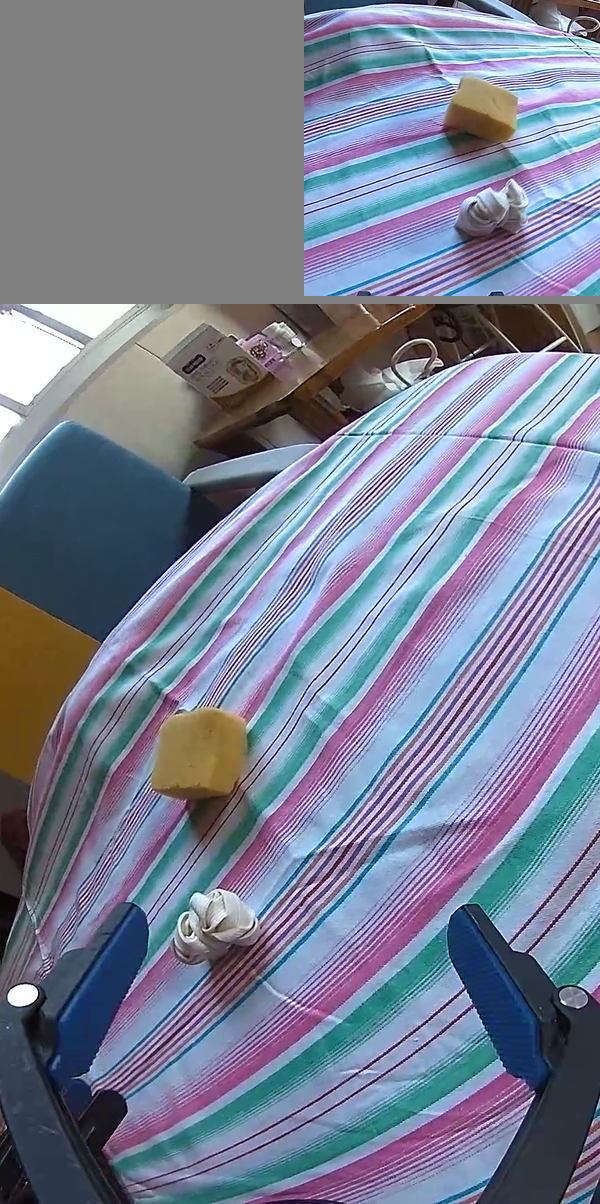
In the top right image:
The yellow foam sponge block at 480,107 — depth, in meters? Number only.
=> 0.271
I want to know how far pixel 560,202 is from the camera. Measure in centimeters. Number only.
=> 25.0
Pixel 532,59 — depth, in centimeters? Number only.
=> 44.1
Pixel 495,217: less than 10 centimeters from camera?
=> no
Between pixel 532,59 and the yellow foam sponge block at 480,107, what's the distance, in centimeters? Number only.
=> 22.3
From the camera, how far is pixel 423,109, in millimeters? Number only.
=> 311
